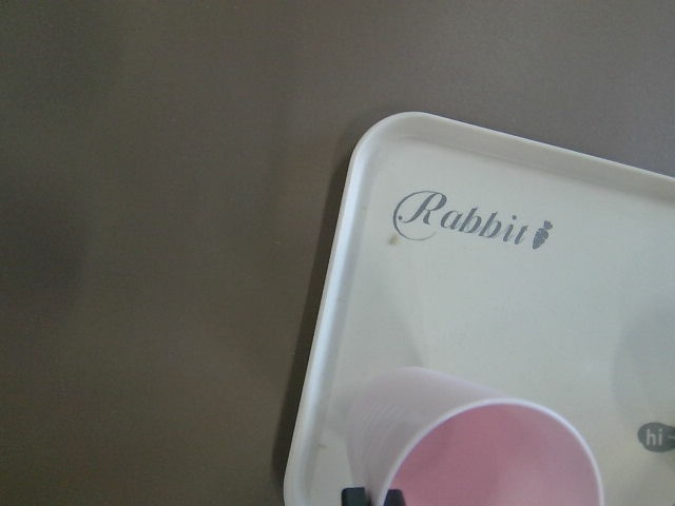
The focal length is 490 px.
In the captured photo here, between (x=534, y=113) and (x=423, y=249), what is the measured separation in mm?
99

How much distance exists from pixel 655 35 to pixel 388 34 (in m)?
0.16

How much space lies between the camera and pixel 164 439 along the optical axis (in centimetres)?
23.6

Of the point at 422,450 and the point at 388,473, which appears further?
the point at 422,450

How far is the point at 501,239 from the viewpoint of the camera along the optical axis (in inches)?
10.32

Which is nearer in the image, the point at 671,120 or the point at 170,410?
the point at 170,410

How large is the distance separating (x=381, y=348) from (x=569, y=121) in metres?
0.16

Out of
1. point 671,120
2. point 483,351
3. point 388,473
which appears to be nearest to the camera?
point 388,473

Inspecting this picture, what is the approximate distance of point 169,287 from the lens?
23.8 centimetres

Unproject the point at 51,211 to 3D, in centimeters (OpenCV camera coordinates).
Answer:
(-13.6, -2.1, 23.2)

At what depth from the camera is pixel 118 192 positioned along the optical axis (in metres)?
0.24

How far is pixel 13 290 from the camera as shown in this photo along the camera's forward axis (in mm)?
228

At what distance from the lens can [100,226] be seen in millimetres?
235

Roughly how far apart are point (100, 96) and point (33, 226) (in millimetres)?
70

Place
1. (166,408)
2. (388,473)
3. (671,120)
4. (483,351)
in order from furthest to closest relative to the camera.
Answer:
1. (671,120)
2. (483,351)
3. (166,408)
4. (388,473)

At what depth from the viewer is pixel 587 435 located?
0.27 metres

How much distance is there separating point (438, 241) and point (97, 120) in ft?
0.59

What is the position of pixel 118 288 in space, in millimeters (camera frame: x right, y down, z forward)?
(-105, 16, 235)

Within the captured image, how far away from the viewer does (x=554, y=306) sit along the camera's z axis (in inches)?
10.44

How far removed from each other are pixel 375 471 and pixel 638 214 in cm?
20.6

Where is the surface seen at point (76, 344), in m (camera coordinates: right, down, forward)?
(-0.123, 0.042, 0.231)

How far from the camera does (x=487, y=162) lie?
0.861ft

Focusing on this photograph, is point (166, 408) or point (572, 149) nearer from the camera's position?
point (166, 408)
